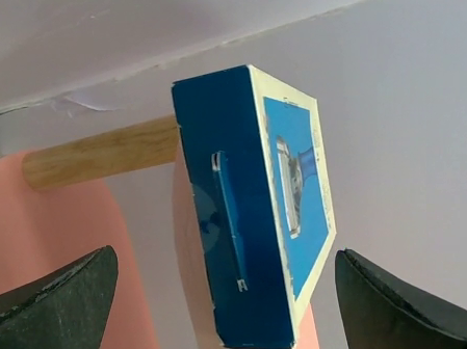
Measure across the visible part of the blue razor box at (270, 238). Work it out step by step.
Real span ≈ 11.3 cm
Opposite edges: (238, 66), (291, 348)
Span in the image = √((291 - 238)² + (348 - 66)²) = 287 px
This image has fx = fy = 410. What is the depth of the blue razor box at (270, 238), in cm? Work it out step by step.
Distance from the camera = focal length · real span / span in the image = 410 · 11.3 / 287 = 16.1 cm
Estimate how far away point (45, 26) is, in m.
0.209
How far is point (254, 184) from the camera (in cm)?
16.0
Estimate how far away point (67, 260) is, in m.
0.324
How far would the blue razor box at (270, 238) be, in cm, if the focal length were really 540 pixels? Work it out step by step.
Distance from the camera = focal length · real span / span in the image = 540 · 11.3 / 287 = 21.3 cm
